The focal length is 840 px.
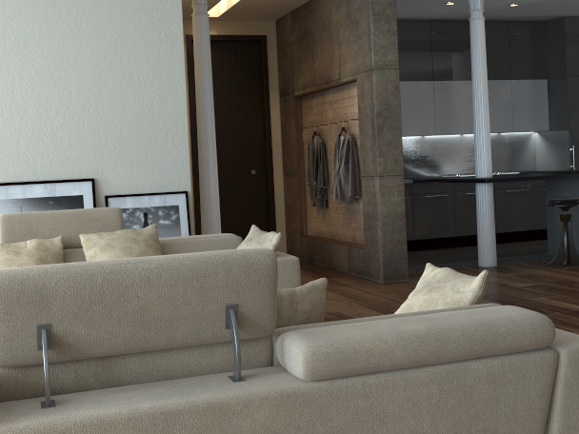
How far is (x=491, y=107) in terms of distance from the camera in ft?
37.2

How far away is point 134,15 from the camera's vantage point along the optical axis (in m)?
7.16

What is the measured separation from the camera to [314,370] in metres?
2.28

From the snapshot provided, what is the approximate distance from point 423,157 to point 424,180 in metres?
0.95

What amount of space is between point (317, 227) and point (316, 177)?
0.67 metres

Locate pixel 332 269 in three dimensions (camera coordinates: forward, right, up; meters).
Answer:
(9.28, 0.48, -0.58)

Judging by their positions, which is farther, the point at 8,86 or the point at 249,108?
the point at 249,108

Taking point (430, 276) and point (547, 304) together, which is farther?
point (547, 304)

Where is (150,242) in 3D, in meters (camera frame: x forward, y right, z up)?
(5.61, -0.91, -0.16)

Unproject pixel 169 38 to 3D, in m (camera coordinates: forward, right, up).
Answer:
(7.26, -1.04, 1.54)

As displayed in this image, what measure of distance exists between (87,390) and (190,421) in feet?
1.20

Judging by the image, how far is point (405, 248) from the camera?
8.04m

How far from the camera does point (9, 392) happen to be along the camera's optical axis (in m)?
2.30

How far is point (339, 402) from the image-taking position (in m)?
2.30

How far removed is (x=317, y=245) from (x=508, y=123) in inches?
141

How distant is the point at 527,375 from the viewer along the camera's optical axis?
97.9 inches

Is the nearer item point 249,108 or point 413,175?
point 249,108

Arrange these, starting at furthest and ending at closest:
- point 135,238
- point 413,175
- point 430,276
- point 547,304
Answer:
point 413,175, point 547,304, point 135,238, point 430,276

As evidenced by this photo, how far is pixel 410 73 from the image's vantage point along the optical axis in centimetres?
1093

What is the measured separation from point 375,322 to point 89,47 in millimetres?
5222

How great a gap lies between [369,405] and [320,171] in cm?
729

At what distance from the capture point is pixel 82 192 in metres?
7.06

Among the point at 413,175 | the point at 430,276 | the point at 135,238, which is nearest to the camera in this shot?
the point at 430,276
